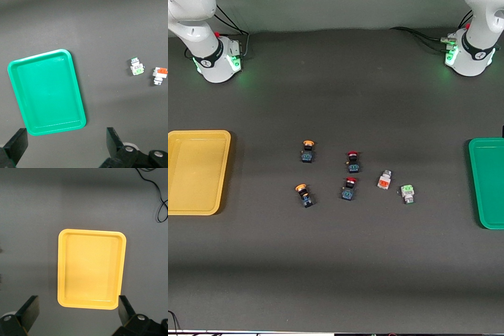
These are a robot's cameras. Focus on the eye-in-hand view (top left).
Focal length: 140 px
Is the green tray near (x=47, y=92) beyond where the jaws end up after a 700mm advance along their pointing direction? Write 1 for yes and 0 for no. 0
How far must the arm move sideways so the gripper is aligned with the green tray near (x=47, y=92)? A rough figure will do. left: 11cm
